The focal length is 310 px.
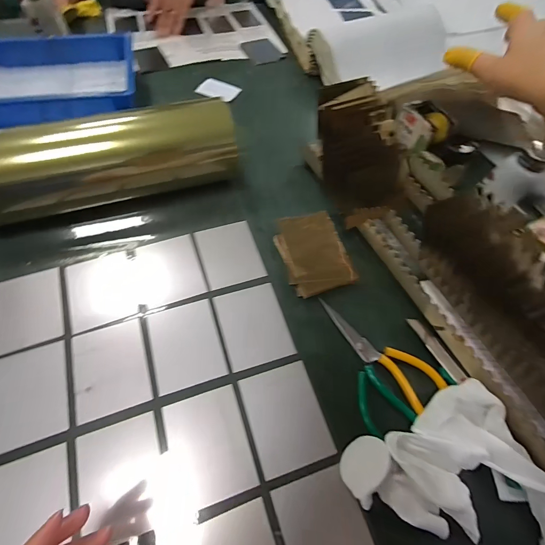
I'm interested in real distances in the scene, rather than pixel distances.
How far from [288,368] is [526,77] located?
1.224 feet

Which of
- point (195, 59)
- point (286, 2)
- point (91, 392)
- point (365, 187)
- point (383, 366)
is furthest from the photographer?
point (286, 2)

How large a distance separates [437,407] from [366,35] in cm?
69.7

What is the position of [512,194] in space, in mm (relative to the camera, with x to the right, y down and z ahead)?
(377, -125, 519)

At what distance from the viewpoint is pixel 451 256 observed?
389mm

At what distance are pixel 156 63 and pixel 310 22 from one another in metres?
0.36

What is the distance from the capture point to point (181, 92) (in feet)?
2.00

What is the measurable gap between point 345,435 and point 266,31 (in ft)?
2.82

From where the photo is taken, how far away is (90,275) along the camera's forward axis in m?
0.40

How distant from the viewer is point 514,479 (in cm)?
33.4

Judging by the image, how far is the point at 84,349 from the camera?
14.12 inches

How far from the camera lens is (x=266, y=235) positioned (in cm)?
45.6

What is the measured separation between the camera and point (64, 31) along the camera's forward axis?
0.59m

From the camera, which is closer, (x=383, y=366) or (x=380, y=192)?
(x=383, y=366)

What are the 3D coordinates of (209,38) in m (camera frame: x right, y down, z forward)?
(-0.153, -0.562, 0.711)

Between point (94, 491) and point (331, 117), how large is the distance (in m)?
0.57

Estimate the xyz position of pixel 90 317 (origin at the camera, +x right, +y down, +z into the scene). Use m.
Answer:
(-0.232, 0.057, 0.382)

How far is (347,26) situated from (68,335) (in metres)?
0.80

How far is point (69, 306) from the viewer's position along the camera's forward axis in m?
0.38

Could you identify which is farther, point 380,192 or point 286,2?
point 286,2

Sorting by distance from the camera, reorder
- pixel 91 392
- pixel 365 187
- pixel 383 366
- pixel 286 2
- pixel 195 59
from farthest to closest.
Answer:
pixel 286 2 > pixel 195 59 > pixel 365 187 > pixel 383 366 > pixel 91 392

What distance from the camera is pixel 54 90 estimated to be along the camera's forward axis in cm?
55.2
